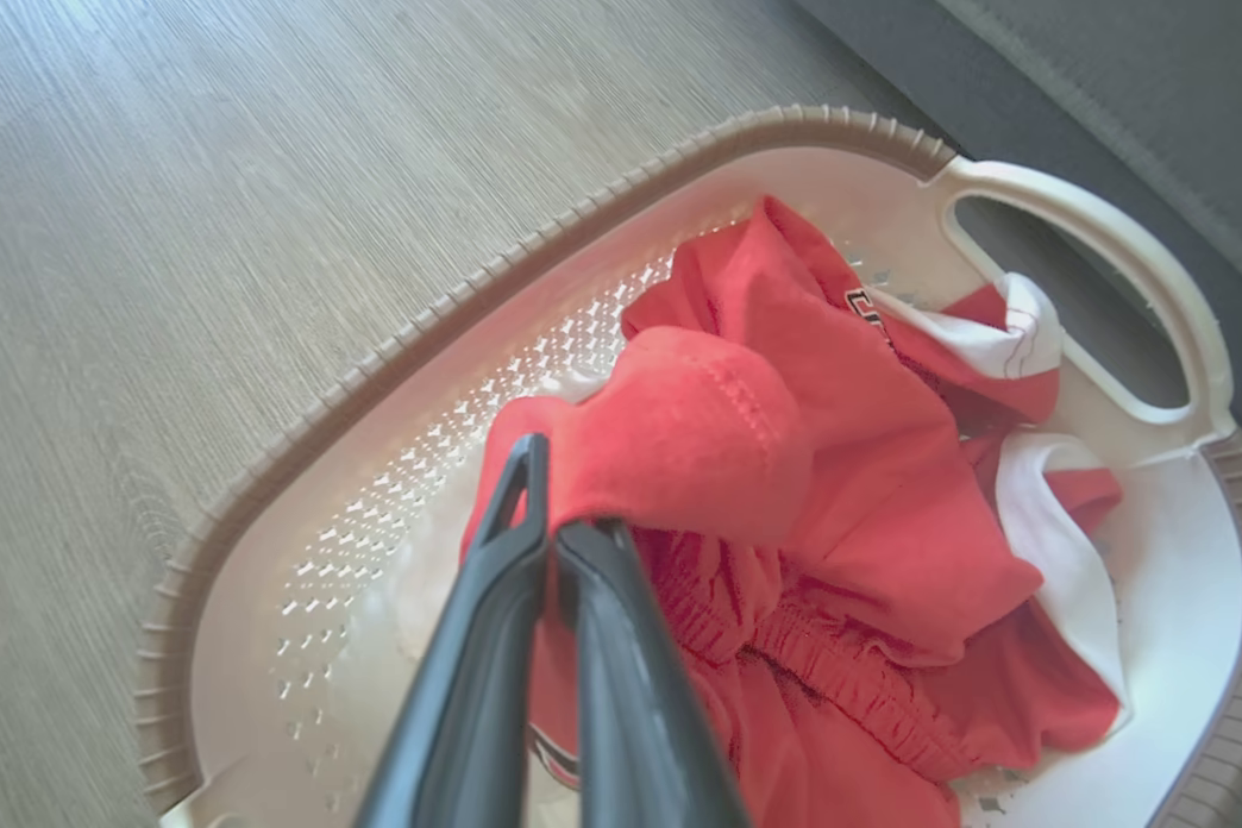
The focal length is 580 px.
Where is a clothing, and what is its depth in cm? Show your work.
Location: (886, 671)
Edges: (653, 288), (1072, 748)
Size in the image = sqrt((1072 - 653)^2 + (748 - 288)^2) = 622 px
Real size: about 20.5 cm
Depth = focal length * real size / size in the image = 580 * 20.5 / 622 = 19.1 cm
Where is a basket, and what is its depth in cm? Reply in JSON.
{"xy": [257, 748], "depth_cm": 16.9}
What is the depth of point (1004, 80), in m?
0.269
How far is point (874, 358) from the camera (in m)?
0.192
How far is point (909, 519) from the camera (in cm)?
19.3
